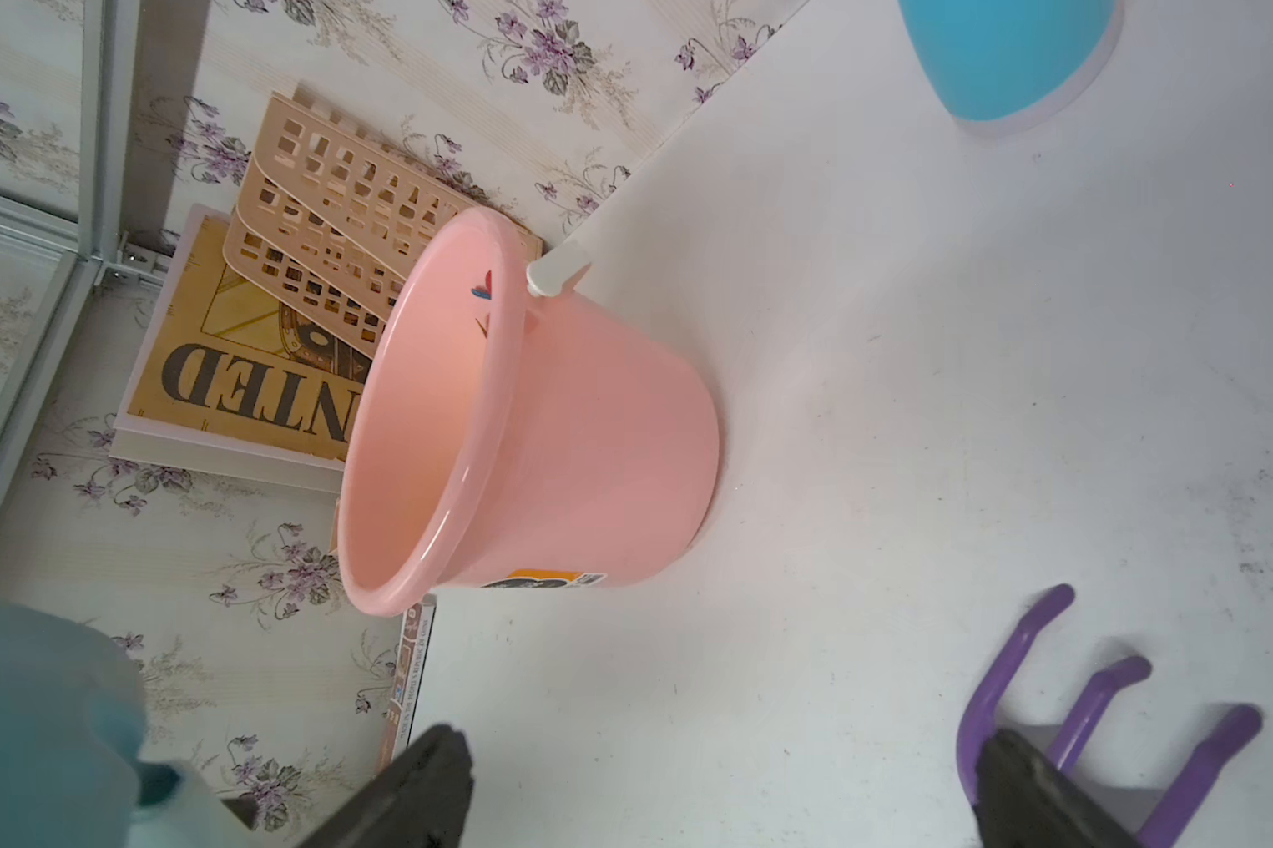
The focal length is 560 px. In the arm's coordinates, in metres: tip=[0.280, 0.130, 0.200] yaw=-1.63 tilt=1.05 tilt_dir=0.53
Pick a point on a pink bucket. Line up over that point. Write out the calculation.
Pink bucket: pixel (533, 452)
Spot straight below the gripper: (1047, 699)
Offset right in the image ≈ -0.169 m
Offset up in the image ≈ 0.100 m
Image right, in the arm's axes = (cos(yaw), sin(yaw)) = (cos(-1.63), sin(-1.63)) = (-0.059, -0.998)
Image up, in the arm's axes = (-sin(yaw), cos(yaw)) = (0.998, -0.059)
Move = offset right × image right + offset up × image up = -0.169 × (-0.059, -0.998) + 0.100 × (0.998, -0.059) = (0.110, 0.163) m
New position = tip + move = (0.280, 0.130) + (0.110, 0.163) = (0.390, 0.293) m
Distance to move = √(0.110² + 0.163²) = 0.197 m
Lined up before moving (within 0.02 m)? 0.197 ≥ 0.02, so no
